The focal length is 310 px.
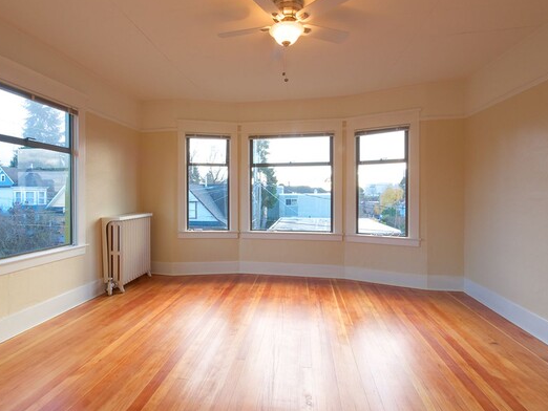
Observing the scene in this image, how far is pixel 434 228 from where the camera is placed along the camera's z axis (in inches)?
164

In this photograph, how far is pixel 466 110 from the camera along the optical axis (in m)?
4.03

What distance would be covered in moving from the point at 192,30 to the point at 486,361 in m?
3.67

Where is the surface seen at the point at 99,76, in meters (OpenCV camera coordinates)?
(-2.20, -1.63, 3.72)

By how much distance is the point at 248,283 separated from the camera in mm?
4378

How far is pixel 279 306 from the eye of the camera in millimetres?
3517

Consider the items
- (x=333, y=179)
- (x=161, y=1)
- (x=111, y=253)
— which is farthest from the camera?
(x=333, y=179)

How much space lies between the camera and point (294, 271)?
4.84 m

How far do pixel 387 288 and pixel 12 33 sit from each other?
196 inches

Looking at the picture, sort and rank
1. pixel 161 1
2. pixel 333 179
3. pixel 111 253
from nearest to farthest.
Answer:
pixel 161 1
pixel 111 253
pixel 333 179

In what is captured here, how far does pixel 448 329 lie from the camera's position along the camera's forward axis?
9.94 ft

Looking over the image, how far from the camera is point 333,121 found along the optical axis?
183 inches

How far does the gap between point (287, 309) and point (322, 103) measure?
3.06m

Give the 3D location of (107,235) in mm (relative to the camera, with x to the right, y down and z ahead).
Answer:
(-2149, 383, 3860)

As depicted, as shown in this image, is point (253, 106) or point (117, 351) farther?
point (253, 106)

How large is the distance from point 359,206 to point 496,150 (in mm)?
1743

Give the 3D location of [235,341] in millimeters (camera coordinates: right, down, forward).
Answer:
(-340, 1178, 2683)

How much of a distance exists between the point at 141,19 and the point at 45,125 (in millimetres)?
1555

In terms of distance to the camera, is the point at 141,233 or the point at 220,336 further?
the point at 141,233

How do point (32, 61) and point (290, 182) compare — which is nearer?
point (32, 61)

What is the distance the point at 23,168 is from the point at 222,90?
2.56 meters

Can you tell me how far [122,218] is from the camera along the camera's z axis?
3.88 m

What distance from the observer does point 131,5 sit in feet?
7.68
